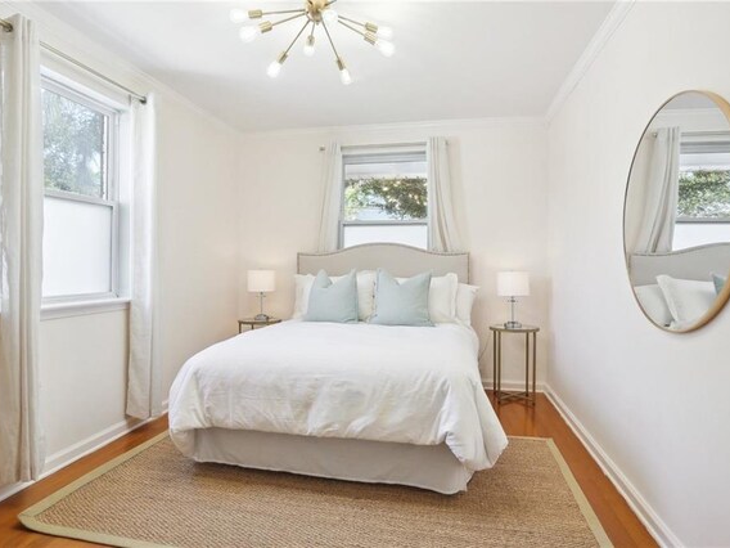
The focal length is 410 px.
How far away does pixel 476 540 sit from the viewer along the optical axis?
1.76 m

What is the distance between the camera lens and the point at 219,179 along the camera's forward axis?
4.15 m

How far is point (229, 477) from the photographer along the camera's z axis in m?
2.26

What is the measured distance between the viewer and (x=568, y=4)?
2258 millimetres

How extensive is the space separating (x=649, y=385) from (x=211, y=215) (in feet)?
12.1

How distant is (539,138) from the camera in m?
4.01

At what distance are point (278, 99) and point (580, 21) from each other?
2.34 m

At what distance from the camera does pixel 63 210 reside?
8.41 ft

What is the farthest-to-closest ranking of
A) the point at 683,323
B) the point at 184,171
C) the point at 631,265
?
1. the point at 184,171
2. the point at 631,265
3. the point at 683,323

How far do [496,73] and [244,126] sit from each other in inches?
102

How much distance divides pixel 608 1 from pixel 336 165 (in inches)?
104

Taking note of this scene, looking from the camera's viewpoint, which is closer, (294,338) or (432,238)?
(294,338)

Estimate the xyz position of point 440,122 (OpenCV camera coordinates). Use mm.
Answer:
(757, -1525, 4134)

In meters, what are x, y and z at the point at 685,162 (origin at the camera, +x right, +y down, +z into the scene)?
(1.26, -0.44, 1.63)

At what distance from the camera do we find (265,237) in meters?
4.53

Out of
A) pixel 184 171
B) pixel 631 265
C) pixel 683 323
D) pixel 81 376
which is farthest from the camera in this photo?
pixel 184 171

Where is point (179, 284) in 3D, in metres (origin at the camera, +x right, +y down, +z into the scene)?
(-1.61, 0.09, 3.52)

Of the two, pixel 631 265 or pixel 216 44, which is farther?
pixel 216 44

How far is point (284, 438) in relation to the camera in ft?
7.38

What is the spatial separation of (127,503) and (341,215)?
3118mm

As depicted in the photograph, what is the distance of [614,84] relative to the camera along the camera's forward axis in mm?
2314

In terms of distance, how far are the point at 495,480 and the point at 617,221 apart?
1.56m

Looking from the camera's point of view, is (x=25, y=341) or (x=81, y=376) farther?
(x=81, y=376)
